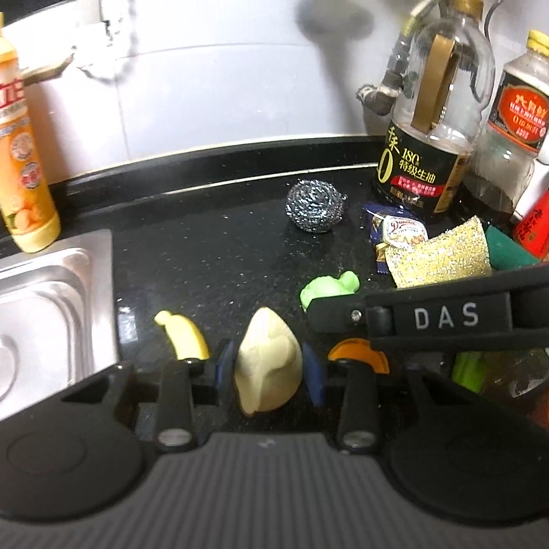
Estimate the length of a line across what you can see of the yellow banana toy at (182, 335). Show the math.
Real span ≈ 2.1 cm
Edges: (170, 343), (197, 327)
Apparent span = √((197 - 170)² + (343 - 327)²) = 31 px
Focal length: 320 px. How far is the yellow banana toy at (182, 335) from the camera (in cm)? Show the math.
Depth = focal length × real span / apparent span = 320 × 2.1 / 31 = 21.7 cm
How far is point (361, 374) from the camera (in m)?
0.090
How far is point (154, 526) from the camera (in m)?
0.035
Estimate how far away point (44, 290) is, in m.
0.251
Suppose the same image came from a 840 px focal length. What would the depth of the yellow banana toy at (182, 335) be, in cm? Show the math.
Depth = focal length × real span / apparent span = 840 × 2.1 / 31 = 56.9 cm
